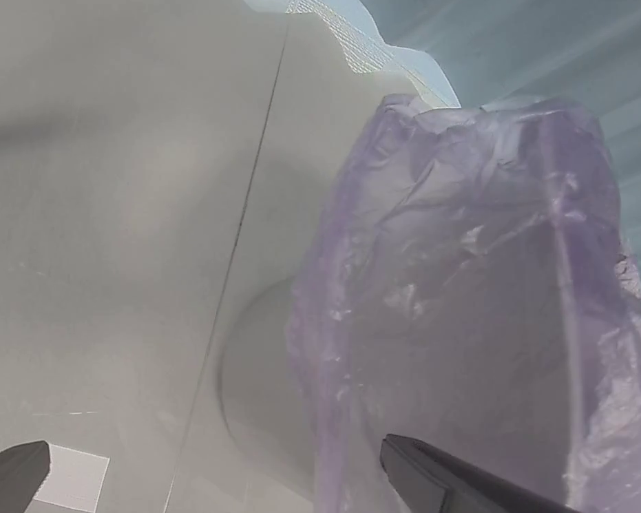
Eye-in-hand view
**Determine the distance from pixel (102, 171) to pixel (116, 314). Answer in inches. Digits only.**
5

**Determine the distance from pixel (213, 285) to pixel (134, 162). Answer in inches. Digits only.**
5

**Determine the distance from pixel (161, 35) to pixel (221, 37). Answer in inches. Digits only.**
3

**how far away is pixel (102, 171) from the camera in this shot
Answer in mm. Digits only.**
243

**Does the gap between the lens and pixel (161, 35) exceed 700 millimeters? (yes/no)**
No.

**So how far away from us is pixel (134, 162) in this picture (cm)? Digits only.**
26

